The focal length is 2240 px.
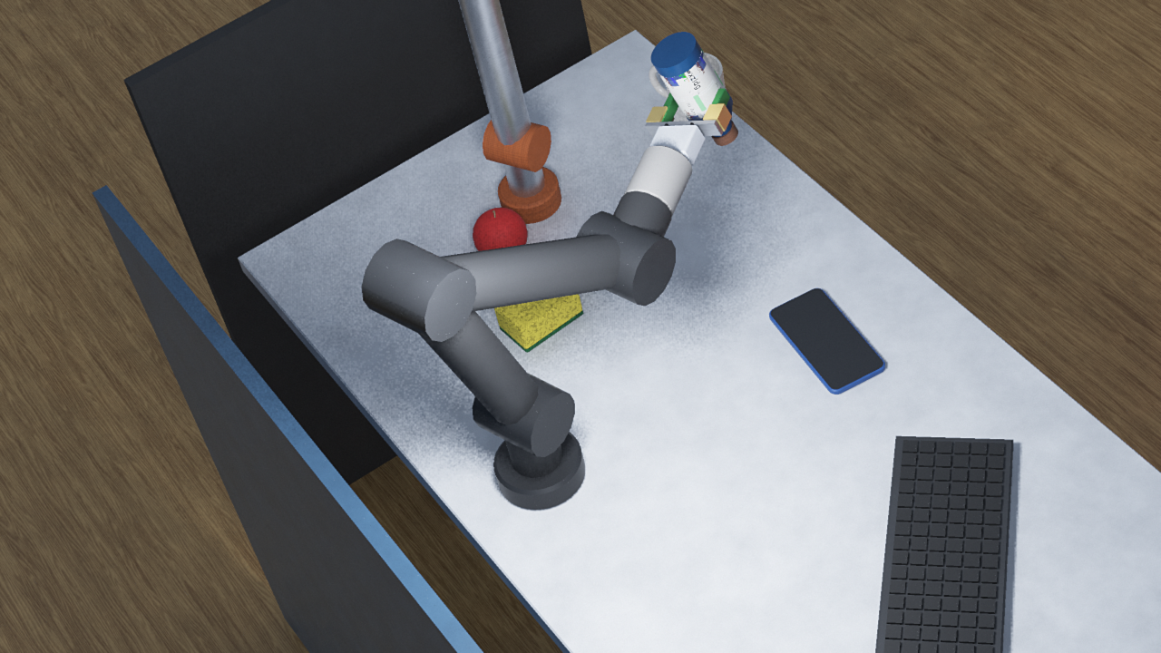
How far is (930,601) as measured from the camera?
2.356 metres

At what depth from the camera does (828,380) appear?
101.95 inches

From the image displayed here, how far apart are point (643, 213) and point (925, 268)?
1335 millimetres

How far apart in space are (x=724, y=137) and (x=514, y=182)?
35.8 centimetres

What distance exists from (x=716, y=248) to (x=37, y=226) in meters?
1.733

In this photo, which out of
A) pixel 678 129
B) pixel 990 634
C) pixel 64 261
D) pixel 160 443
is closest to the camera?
pixel 990 634

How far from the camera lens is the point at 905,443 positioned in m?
2.501

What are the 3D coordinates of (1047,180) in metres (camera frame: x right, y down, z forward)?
(0.779, -0.243, 3.737)

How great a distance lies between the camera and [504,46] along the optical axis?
8.708ft

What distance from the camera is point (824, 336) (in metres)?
2.635

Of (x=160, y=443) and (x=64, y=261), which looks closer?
(x=160, y=443)

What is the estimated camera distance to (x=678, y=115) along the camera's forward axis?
9.496 ft

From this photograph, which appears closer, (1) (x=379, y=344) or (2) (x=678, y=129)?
(2) (x=678, y=129)

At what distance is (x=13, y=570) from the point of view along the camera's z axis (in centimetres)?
353.3

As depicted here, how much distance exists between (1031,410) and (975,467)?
0.372ft

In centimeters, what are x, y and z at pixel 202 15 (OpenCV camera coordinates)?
(-74.1, -60.9, 439.3)

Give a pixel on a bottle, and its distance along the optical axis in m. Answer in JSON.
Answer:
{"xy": [690, 79], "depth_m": 2.482}

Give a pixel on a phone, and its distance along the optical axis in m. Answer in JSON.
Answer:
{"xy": [826, 341], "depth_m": 2.629}

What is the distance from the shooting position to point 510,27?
10.398ft
